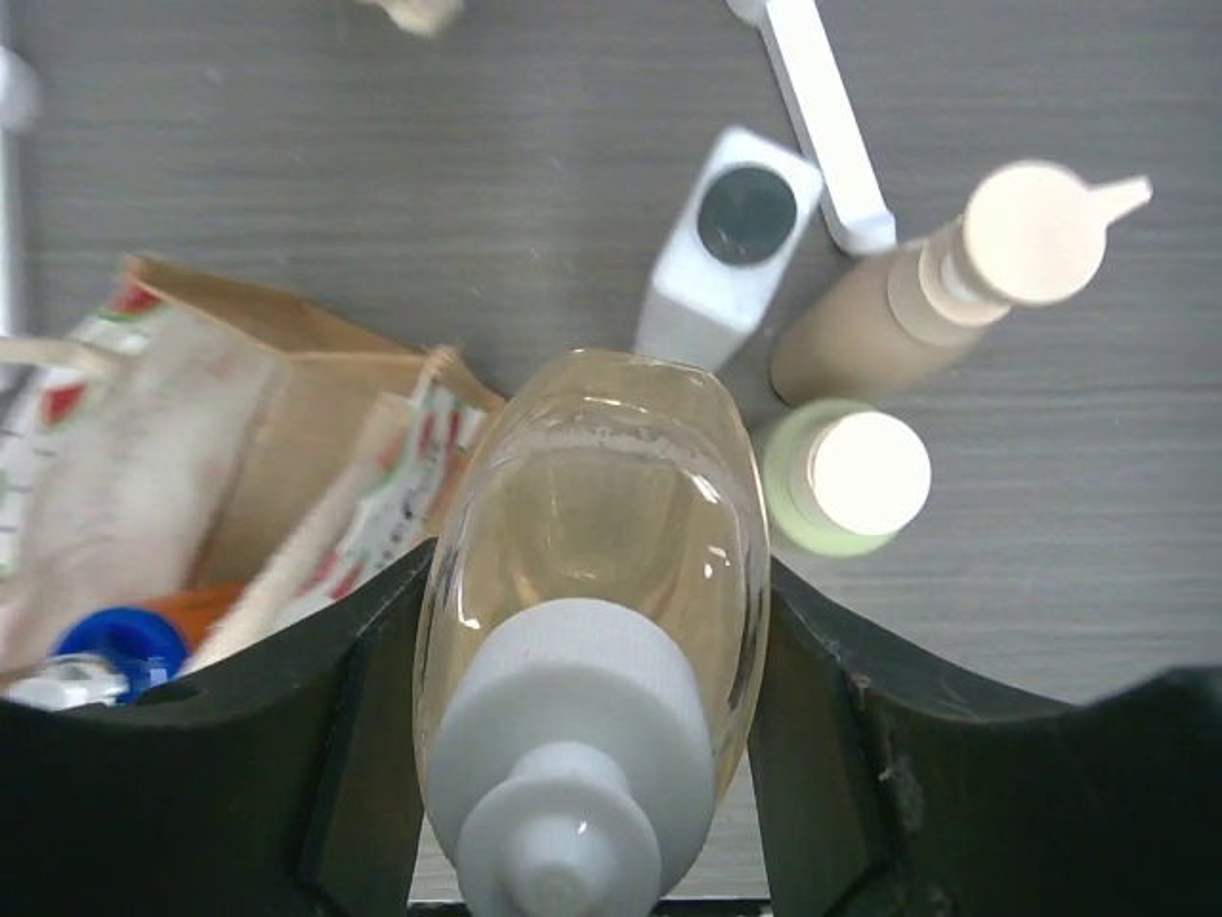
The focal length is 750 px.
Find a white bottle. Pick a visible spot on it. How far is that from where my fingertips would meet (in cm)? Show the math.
Where the fingertips would meet: pixel (589, 557), depth: about 14.9 cm
White bottle: pixel (718, 268), depth: about 28.3 cm
Forward = object depth - fingertip depth = 28.3 - 14.9 = 13.4 cm
Right of the fingertips: about 4.7 cm
Down from the fingertips: about -9.3 cm
Total distance = sqrt(forward^2 + right^2 + down^2) = sqrt(13.4^2 + 4.7^2 + (-9.3)^2) = 17.0 cm
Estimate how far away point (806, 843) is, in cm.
9.4
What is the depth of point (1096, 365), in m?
0.45
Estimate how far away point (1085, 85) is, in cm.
46.2
